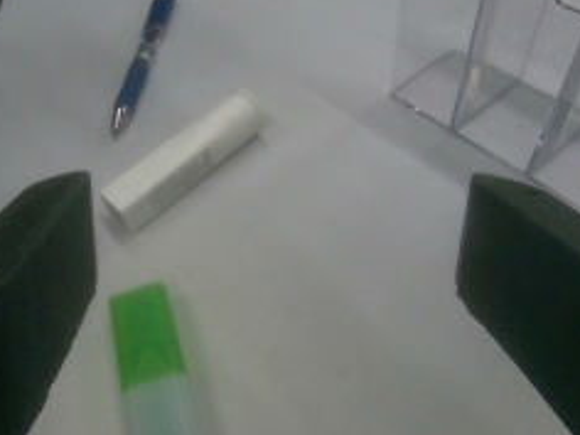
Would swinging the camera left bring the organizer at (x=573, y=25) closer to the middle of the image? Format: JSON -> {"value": "no"}
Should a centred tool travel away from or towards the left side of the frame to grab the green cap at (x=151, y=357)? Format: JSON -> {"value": "towards"}
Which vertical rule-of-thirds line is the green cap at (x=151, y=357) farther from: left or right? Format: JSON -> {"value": "right"}
